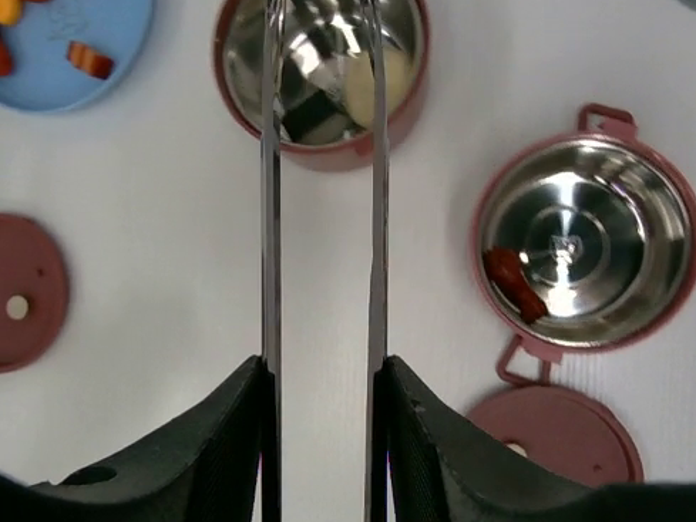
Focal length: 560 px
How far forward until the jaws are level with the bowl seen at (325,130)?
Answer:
26.7 centimetres
